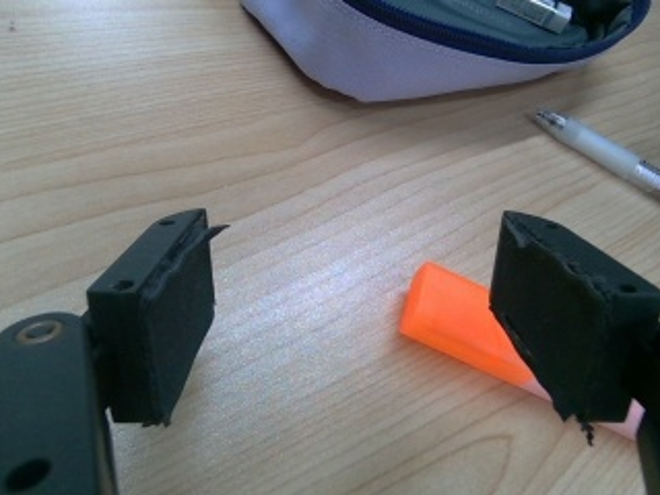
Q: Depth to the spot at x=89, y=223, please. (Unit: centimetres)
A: I'd say 13.0 cm.
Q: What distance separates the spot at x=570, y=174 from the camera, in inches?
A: Somewhere near 8.3 in.
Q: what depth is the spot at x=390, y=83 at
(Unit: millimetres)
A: Estimated at 180 mm.
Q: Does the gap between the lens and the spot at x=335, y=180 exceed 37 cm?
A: no
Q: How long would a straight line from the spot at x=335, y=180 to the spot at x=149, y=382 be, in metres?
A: I'd say 0.110 m.
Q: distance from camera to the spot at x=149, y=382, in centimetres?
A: 7.2 cm from the camera.
